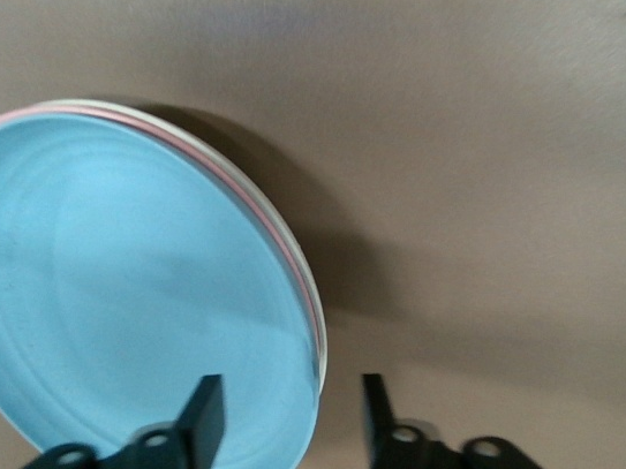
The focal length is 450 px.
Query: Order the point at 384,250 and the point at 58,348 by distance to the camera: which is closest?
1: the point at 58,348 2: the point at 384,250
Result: 2: the point at 384,250
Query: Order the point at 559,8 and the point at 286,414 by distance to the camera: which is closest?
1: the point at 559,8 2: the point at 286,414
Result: 1: the point at 559,8
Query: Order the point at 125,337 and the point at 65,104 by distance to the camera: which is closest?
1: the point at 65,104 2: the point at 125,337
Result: 1: the point at 65,104
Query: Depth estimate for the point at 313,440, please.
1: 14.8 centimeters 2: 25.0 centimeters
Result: 2: 25.0 centimeters
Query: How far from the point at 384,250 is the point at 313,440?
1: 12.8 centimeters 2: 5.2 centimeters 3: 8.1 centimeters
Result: 1: 12.8 centimeters
